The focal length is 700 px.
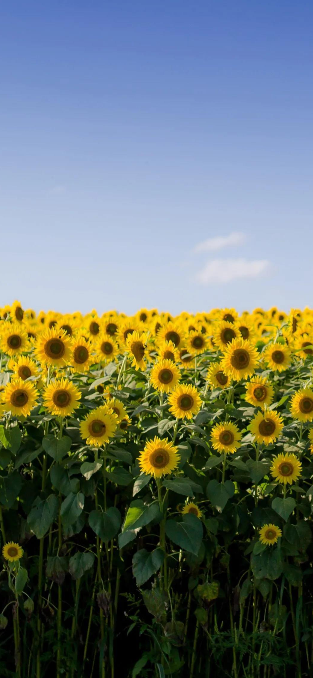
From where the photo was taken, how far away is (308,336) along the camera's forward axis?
5746mm

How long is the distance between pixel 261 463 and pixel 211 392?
0.76 m

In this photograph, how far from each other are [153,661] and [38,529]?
827mm

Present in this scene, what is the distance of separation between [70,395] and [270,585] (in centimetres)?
135

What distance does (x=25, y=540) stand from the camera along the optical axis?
3.56 meters

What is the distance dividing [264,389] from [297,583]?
990 millimetres

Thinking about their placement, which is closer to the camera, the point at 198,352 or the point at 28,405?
the point at 28,405

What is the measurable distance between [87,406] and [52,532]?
2.15ft

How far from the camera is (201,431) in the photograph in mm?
3337

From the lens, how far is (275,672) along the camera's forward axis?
3.52 meters

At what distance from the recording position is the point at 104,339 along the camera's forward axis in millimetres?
4507

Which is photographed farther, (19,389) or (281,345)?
(281,345)

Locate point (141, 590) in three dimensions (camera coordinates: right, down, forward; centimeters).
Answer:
(-7, 119, 330)

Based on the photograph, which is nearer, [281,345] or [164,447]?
[164,447]

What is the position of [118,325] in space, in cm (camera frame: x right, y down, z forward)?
(-25, -9, 464)

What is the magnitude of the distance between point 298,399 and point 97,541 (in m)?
1.26

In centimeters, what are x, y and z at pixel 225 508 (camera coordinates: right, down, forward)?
(35, 85, 352)

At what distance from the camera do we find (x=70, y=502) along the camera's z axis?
3.26m

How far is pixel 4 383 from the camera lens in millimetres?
3824

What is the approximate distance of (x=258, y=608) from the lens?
12.3 feet

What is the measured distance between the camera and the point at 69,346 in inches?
145
